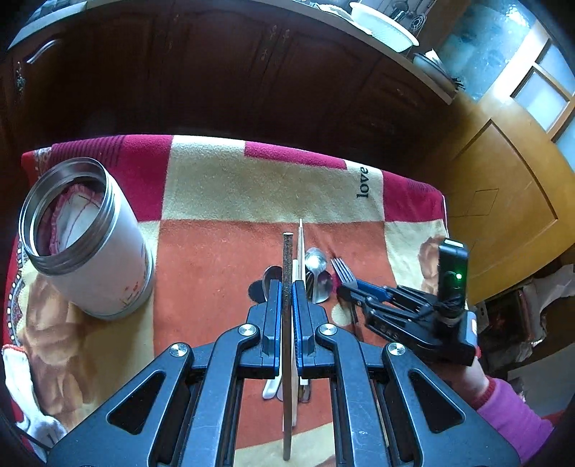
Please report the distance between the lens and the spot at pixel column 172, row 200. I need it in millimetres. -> 239 millimetres
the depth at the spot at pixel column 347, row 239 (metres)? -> 0.325 metres
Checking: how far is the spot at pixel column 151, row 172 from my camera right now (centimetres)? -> 22.4 centimetres
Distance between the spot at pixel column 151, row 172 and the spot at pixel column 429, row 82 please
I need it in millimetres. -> 1158 millimetres
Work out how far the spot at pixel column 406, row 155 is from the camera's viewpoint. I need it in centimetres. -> 111.6 centimetres
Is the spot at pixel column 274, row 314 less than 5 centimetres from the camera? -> nope
